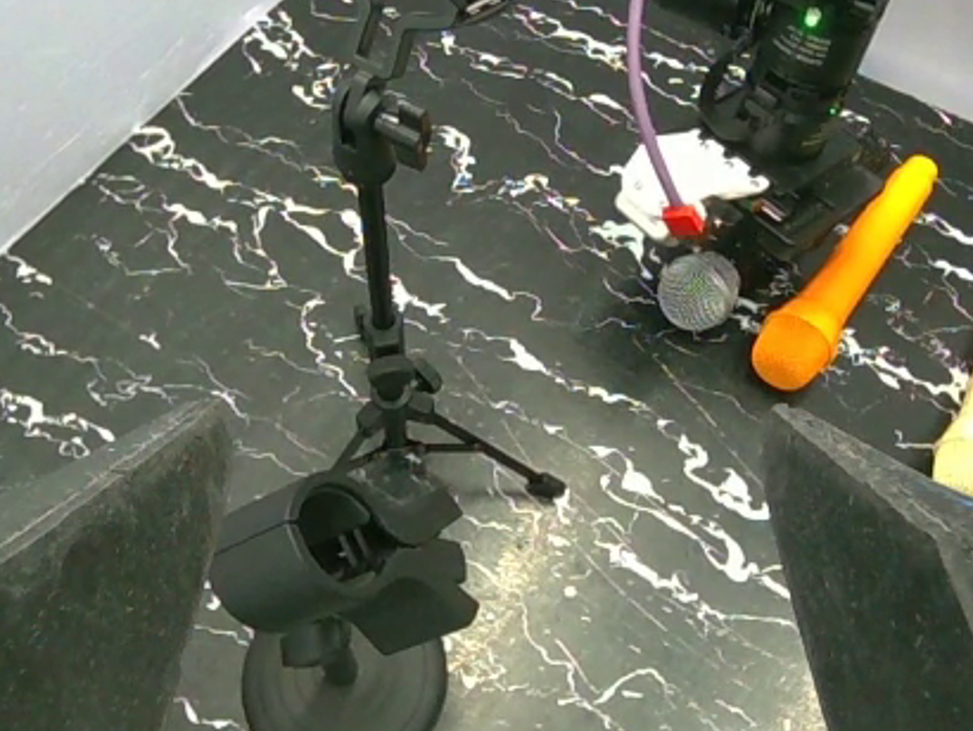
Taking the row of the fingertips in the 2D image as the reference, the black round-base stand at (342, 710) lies below it.
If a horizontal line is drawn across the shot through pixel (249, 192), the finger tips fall below it.
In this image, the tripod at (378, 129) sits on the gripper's left.
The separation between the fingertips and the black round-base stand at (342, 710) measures 396 millimeters.
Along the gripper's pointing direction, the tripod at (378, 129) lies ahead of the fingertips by 168 millimeters.
